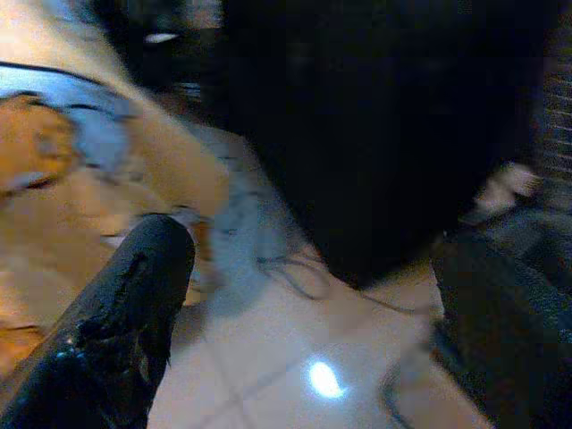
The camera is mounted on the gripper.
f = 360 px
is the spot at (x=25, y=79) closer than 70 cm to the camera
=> yes
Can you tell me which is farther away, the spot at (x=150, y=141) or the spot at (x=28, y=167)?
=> The more distant is the spot at (x=150, y=141).
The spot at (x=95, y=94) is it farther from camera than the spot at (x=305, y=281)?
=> no
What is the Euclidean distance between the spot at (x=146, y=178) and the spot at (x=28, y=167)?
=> Looks like 12.4 cm.
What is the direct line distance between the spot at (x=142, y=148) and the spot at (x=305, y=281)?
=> Best guess: 53.2 cm.
